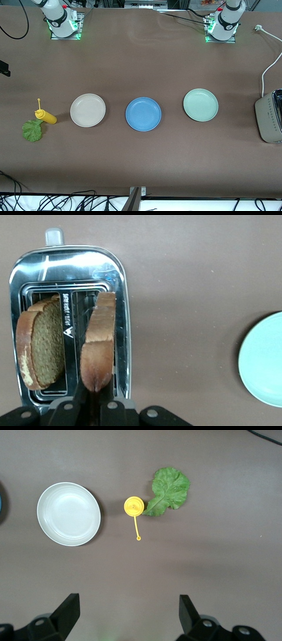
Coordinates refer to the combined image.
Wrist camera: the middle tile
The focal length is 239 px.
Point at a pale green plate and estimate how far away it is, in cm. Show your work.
Position in the image: (275, 359)
Endpoints: (271, 314), (271, 405)
Size in pixels = 405 - 314 = 91 px
Real size ≈ 18.6 cm
Distance = focal length · real size / size in pixels = 239 · 18.6 / 91 = 48.9 cm
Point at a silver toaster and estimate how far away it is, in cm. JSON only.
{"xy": [69, 263], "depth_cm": 29.1}
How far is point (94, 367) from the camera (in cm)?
13.8
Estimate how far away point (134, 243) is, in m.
0.47
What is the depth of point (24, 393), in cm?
31.9
